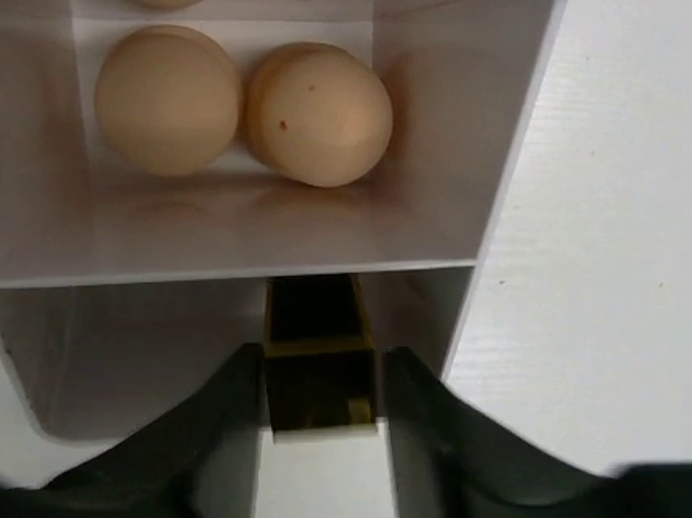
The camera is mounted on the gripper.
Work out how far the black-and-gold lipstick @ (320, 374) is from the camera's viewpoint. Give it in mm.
131
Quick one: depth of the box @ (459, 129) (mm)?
128
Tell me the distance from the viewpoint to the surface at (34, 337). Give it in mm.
132
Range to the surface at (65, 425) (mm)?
144
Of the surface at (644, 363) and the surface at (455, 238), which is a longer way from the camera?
surface at (644, 363)
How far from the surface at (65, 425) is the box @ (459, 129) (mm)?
110
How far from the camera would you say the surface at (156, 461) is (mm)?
80
